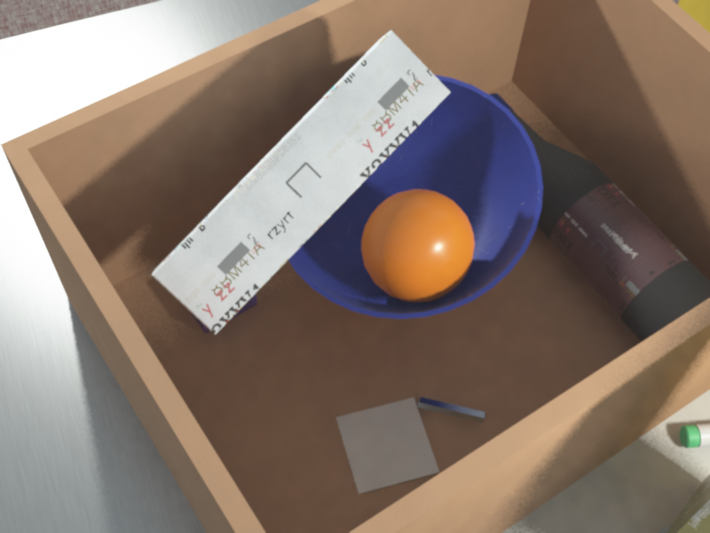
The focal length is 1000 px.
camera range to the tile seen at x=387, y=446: 25.3 inches
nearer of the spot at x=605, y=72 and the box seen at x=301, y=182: the box seen at x=301, y=182
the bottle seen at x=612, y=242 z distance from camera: 26.2 inches
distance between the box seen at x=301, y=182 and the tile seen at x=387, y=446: 7.5 inches
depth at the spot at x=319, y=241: 24.8 inches
